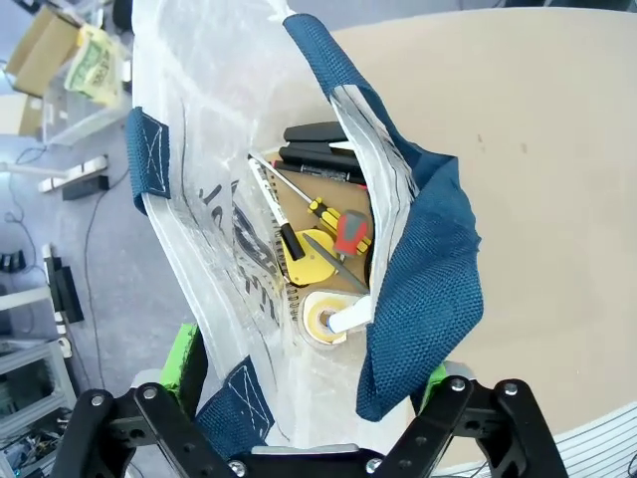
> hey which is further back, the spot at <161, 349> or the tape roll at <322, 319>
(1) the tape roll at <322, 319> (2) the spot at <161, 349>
2
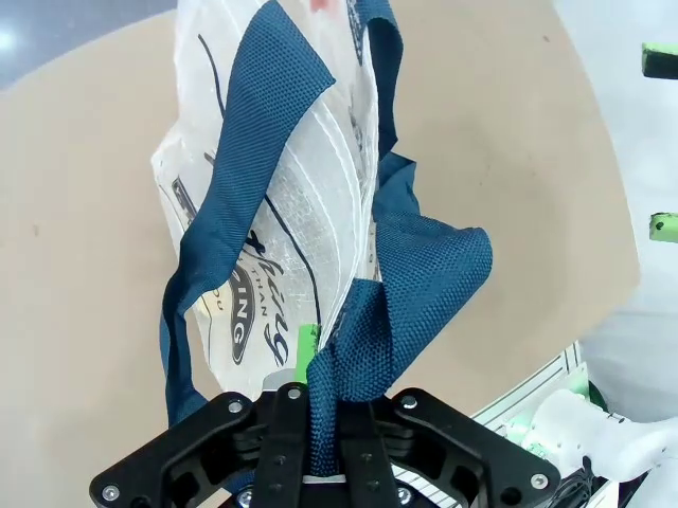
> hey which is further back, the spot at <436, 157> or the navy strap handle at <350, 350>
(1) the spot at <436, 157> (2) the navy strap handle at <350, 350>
1
